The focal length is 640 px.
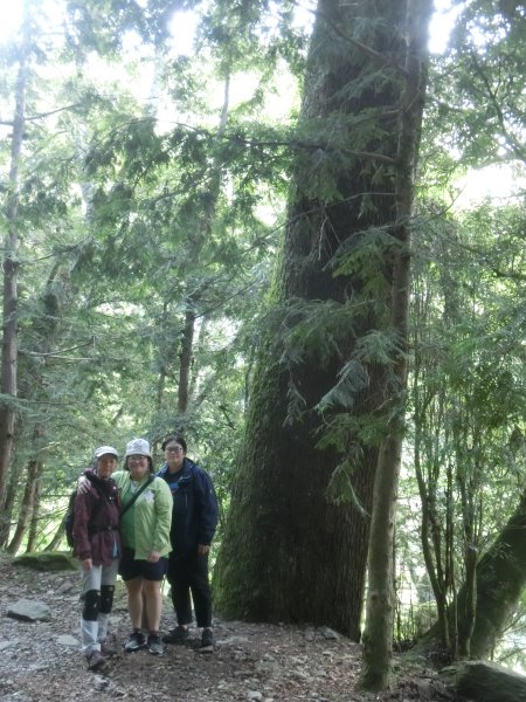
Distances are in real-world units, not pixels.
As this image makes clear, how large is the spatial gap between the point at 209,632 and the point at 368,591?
1.52 metres

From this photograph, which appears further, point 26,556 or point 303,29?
point 26,556

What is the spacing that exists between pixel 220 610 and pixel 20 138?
9.15 m

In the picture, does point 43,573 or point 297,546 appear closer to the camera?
point 297,546

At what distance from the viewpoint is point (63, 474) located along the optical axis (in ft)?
38.2

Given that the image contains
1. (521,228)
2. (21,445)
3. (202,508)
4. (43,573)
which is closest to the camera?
(521,228)

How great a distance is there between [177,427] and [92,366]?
3593 millimetres

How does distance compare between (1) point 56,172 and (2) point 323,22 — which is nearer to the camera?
(2) point 323,22

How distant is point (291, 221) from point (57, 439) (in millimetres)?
8405

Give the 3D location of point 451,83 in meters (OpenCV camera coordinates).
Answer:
(1.59, -2.24, 5.34)

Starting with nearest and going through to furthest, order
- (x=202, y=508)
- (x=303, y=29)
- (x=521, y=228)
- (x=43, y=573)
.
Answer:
(x=521, y=228)
(x=202, y=508)
(x=303, y=29)
(x=43, y=573)

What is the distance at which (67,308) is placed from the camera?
13.4 metres

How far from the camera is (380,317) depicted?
201 inches

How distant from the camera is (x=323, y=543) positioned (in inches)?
247

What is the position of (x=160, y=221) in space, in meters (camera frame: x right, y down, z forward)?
(-0.98, -1.24, 6.08)

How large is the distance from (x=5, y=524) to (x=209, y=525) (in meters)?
10.6

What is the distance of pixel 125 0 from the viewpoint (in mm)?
6121

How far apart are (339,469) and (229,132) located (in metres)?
2.94

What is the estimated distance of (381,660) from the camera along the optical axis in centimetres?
454

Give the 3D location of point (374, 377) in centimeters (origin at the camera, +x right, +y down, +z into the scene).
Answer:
(113, 27, 644)

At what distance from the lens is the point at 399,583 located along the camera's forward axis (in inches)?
274

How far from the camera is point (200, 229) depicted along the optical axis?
20.6 ft

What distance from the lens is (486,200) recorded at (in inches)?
236
